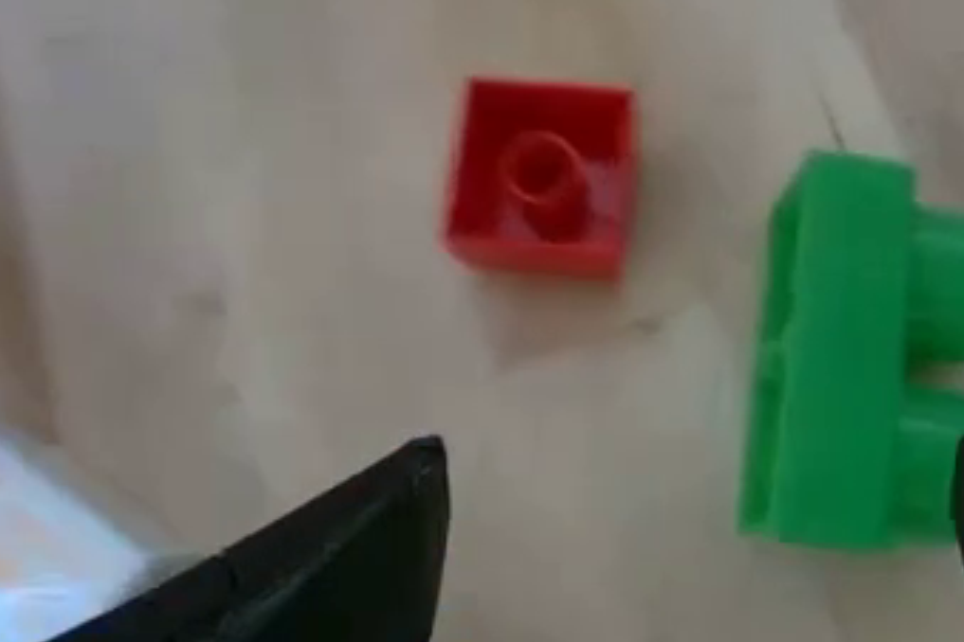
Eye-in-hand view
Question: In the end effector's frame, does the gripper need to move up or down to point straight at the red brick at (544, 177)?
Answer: Up

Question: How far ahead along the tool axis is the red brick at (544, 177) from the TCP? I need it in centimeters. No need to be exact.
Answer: ~7 cm

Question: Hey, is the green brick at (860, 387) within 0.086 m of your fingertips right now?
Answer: Yes

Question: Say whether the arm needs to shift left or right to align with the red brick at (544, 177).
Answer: Left

